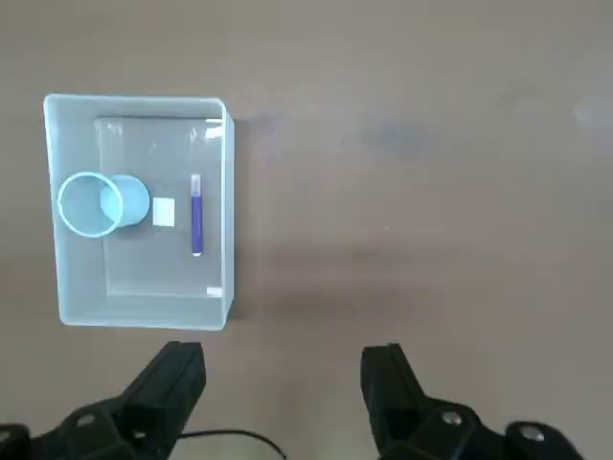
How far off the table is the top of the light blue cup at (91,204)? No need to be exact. It reaches 10 cm.
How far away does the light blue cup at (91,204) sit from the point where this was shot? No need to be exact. 57 cm.
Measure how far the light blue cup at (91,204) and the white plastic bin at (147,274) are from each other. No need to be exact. Somewhere around 14 cm.
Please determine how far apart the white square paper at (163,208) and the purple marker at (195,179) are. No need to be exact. 7 cm
